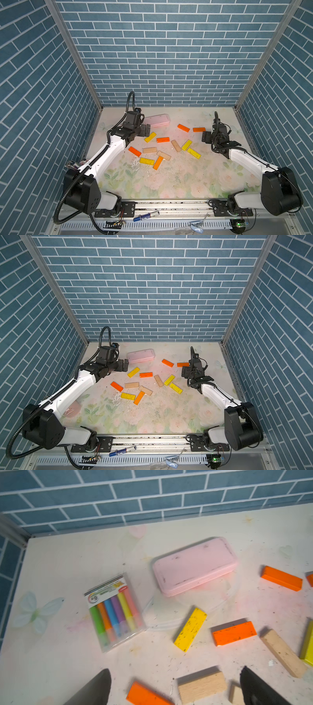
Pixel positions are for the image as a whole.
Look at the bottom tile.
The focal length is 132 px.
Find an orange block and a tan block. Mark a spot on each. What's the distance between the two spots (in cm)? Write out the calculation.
Orange block: at (146, 695), depth ≈ 24.1 cm
Tan block: at (201, 686), depth ≈ 24.6 cm
Difference across the image ≈ 10.3 cm
Depth difference = 24.6 − 24.1 = 0.5 cm
Distance = √(difference across the image² + depth difference²) = √(10.3² + 0.5²) = 10.3 cm
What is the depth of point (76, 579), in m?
0.339
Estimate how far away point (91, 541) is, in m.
0.382
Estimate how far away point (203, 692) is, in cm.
24.2
